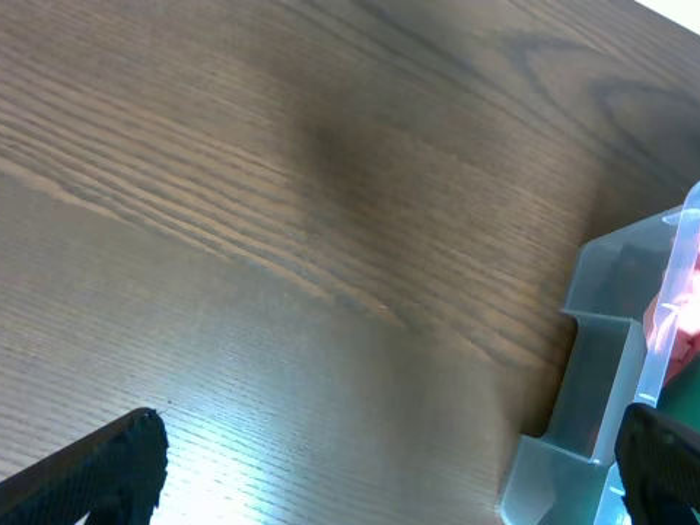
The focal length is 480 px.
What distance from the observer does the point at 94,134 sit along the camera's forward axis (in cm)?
34.5

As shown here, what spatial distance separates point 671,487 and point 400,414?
0.299 m

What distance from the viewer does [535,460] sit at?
34.6cm

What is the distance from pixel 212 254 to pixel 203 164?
2.63 inches

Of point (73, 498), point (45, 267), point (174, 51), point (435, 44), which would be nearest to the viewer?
point (73, 498)

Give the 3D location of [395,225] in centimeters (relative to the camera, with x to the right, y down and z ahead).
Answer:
(3.6, -2.9, 36.8)

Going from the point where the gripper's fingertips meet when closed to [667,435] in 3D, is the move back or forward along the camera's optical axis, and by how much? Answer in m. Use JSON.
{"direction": "back", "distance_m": 0.020}

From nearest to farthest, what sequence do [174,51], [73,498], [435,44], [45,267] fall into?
[73,498] → [45,267] → [174,51] → [435,44]

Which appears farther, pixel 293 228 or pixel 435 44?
pixel 435 44

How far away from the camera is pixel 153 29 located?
35.7 cm

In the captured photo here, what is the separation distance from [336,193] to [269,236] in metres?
0.060

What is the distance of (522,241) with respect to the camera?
380mm

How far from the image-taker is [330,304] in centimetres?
35.6

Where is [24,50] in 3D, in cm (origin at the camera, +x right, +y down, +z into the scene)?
(-22.7, -14.9, 34.4)

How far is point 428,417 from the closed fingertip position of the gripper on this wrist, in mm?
282

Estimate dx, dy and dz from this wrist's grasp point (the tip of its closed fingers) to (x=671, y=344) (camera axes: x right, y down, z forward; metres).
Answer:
(0.168, 0.010, 0.147)

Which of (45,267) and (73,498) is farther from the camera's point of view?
(45,267)

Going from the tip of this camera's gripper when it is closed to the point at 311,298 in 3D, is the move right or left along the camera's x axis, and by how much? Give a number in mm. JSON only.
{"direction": "left", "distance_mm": 33}

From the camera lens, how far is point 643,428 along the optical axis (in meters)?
0.077

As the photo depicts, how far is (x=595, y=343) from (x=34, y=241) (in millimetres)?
409

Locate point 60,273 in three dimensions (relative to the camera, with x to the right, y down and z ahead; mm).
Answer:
(-197, 8, 334)

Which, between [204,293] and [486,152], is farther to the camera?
[486,152]

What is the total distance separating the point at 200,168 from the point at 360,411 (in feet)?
0.703

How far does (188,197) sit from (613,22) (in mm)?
396

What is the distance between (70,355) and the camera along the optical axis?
1.085 feet

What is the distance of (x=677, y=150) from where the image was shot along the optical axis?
0.406 m

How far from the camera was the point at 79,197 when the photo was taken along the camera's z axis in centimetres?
34.0
